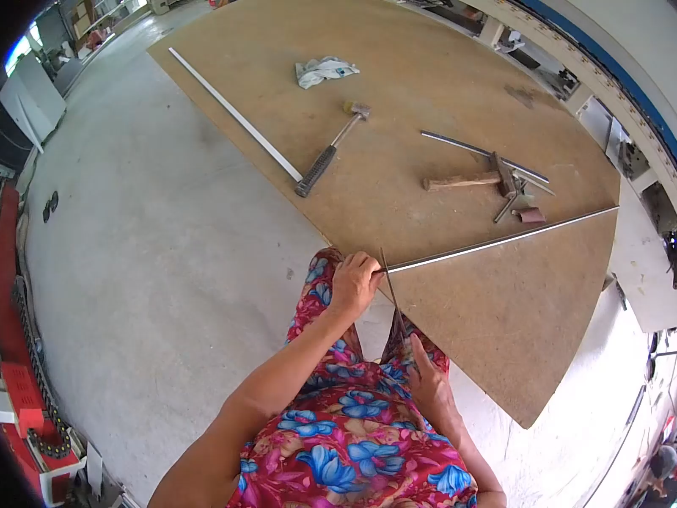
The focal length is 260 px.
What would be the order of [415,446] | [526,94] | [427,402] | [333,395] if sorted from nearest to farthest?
[415,446] < [427,402] < [333,395] < [526,94]

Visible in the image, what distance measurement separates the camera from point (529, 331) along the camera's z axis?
1.468ft

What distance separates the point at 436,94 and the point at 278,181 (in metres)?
0.537

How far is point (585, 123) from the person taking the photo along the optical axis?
64.2 centimetres

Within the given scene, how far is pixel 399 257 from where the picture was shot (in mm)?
500

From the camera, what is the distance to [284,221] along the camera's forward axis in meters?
1.099

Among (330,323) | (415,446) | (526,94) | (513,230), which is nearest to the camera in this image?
(415,446)

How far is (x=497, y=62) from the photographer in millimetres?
730

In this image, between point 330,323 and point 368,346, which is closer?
point 330,323

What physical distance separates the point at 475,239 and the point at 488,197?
125mm

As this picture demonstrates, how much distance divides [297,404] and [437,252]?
1.282 feet

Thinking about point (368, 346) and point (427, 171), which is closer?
point (427, 171)

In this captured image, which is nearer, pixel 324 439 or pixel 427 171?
pixel 324 439

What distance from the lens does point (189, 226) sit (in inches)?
42.97

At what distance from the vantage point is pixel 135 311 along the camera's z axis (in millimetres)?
957

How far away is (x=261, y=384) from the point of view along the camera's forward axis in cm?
33.6

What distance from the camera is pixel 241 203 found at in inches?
43.96

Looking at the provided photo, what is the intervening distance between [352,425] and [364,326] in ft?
2.391

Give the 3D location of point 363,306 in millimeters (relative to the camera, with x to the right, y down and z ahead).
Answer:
(42, 87, 432)

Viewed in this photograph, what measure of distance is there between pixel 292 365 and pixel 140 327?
1.067m

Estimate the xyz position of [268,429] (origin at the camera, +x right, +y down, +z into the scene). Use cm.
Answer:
(-8.1, 19.2, 23.4)

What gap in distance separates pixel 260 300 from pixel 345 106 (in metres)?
0.753

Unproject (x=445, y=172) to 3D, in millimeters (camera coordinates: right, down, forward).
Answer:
(247, -191, 553)
